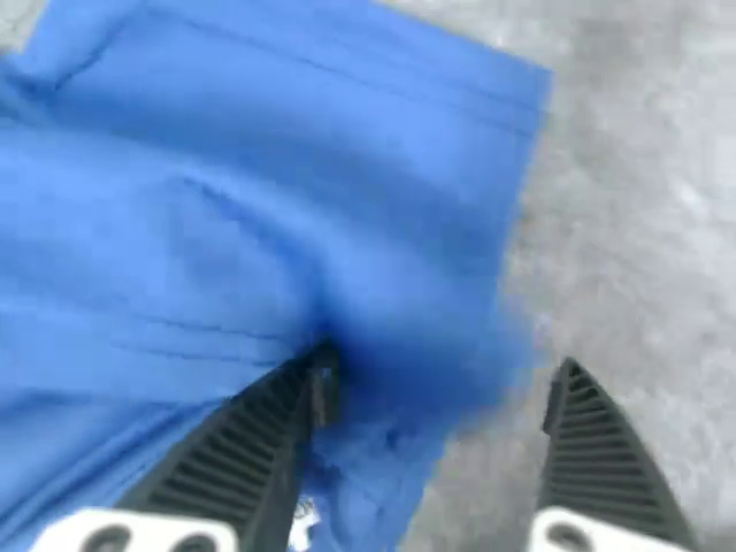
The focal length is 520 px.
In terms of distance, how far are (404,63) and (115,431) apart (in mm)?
119

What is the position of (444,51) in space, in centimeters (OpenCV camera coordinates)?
(1.7, -6.1, 14.0)

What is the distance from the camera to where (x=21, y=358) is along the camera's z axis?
119mm

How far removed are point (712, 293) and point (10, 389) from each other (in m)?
0.195

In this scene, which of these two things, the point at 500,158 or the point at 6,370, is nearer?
the point at 6,370

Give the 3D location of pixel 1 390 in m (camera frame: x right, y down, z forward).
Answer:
(-0.090, 0.027, 0.123)

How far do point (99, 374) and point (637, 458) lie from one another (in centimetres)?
11.6

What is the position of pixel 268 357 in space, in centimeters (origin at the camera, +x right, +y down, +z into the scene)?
(-2.8, 2.0, 13.1)

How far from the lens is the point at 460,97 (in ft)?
0.468

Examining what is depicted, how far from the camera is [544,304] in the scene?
152 millimetres

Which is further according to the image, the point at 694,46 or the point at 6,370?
the point at 694,46

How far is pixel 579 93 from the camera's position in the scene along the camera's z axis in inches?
5.82

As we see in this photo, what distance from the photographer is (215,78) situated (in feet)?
0.417

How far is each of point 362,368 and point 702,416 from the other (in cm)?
11.2

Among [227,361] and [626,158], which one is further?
[626,158]

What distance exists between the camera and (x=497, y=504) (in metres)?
0.154

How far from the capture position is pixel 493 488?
153 millimetres

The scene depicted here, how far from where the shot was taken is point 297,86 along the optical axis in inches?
5.12

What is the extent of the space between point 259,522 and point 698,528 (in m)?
0.160

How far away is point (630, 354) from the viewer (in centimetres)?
15.7

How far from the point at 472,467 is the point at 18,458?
4.57 inches
